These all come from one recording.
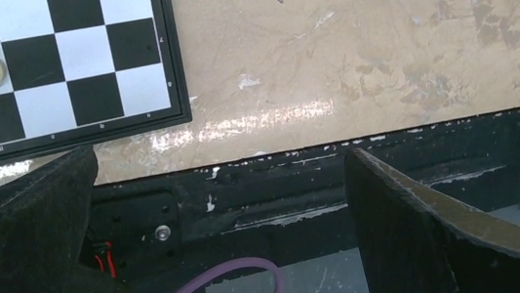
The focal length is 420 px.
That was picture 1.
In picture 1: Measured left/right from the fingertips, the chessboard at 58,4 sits 121 mm to the left.
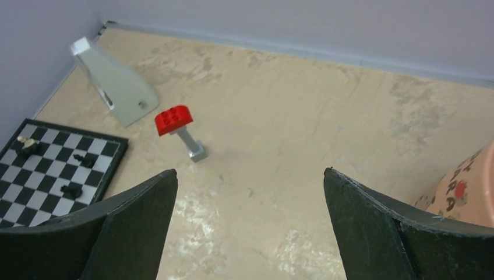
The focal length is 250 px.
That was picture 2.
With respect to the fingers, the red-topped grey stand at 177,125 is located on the left.
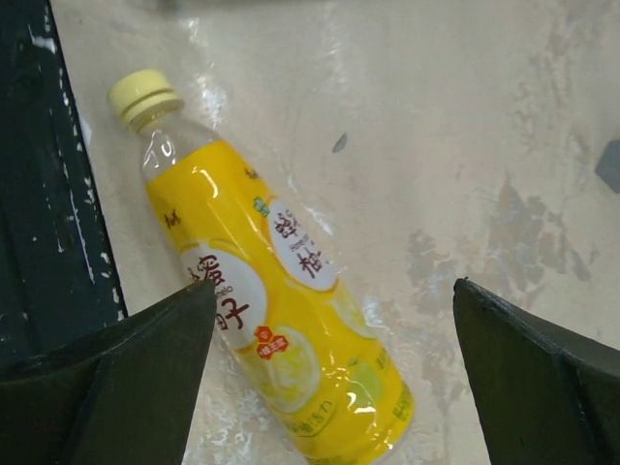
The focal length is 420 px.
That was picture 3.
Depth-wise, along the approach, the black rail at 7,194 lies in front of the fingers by 72 mm.
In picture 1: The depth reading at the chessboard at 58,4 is 294 mm.
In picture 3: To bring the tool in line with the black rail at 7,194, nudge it left.
